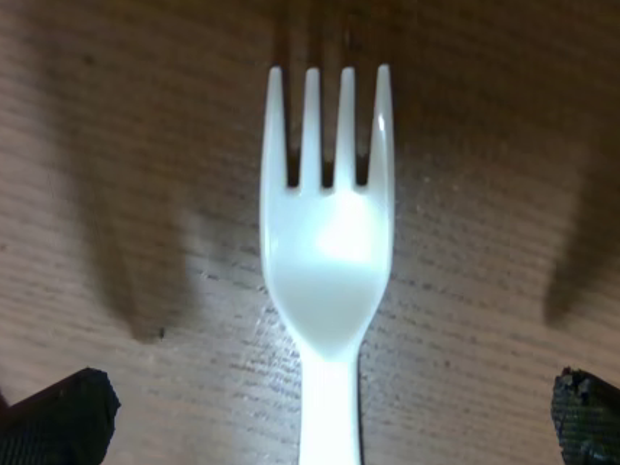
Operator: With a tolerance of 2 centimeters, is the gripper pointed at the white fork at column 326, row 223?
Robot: no
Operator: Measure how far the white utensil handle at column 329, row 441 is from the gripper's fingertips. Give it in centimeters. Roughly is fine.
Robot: roughly 3 centimeters
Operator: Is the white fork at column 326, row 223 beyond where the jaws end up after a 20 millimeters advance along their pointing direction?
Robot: no
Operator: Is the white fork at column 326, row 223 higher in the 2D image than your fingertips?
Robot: yes
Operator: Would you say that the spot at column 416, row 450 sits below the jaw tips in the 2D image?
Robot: yes
